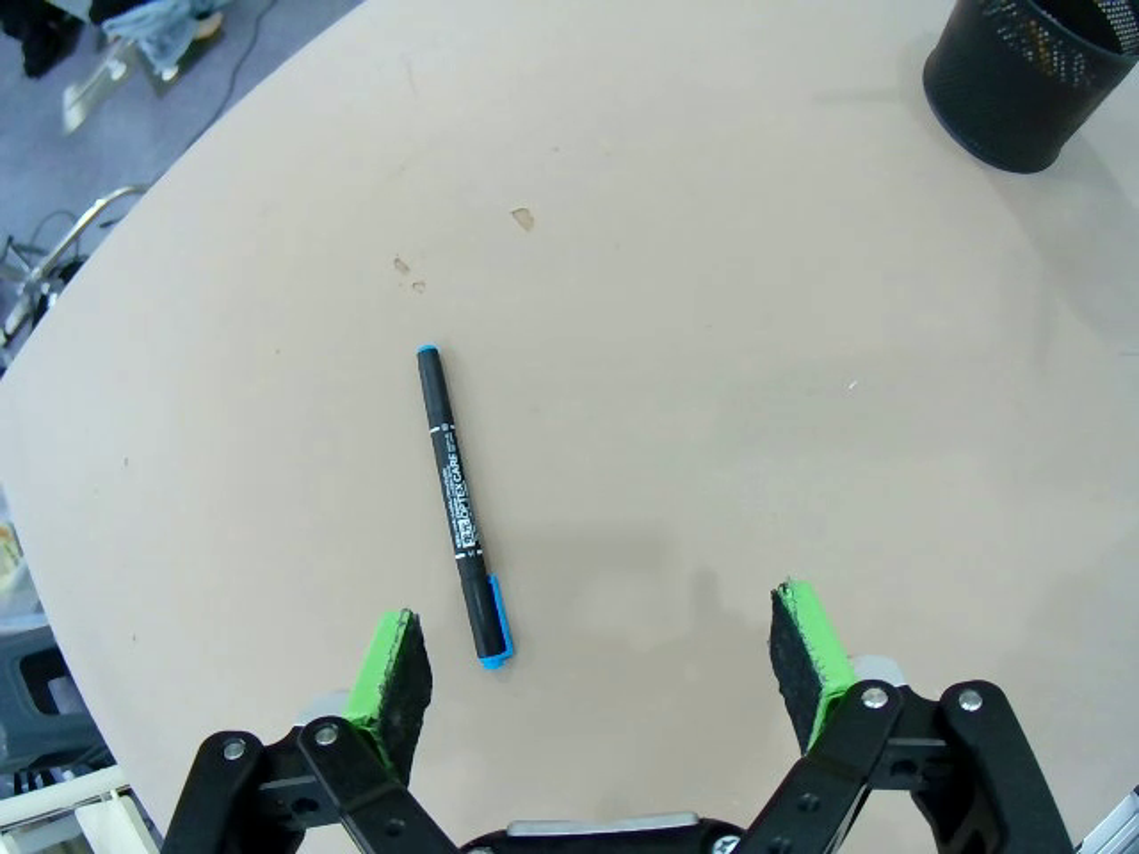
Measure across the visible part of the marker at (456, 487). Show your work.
Physical size: about 13.2 cm
Edges: (423, 345), (498, 666)
Apparent size = sqrt((498 - 423)^2 + (666 - 345)^2) = 330 px
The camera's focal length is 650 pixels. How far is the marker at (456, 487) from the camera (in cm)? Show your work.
Distance from the camera = focal length * physical size / apparent size = 650 * 13.2 / 330 = 26.0 cm
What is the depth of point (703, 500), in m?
0.24
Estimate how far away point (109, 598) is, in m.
0.29
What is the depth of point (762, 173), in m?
0.25
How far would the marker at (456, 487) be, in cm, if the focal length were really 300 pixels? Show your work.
Distance from the camera = focal length * physical size / apparent size = 300 * 13.2 / 330 = 12.0 cm
